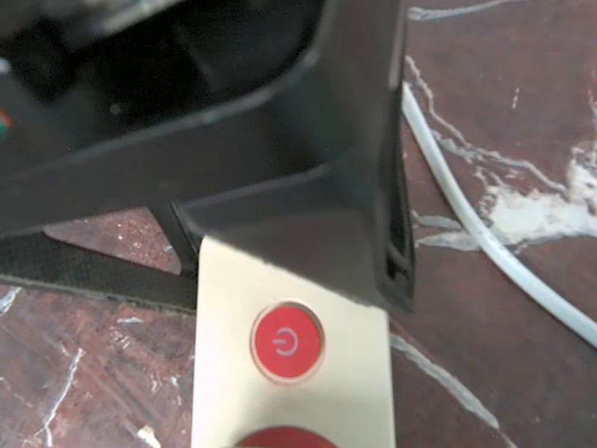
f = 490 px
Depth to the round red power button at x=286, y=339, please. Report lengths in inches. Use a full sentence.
The round red power button at x=286, y=339 appears at a camera distance of 4.5 in.

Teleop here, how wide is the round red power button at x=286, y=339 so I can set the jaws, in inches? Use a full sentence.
The real-world width of the round red power button at x=286, y=339 is close to 0.6 in.

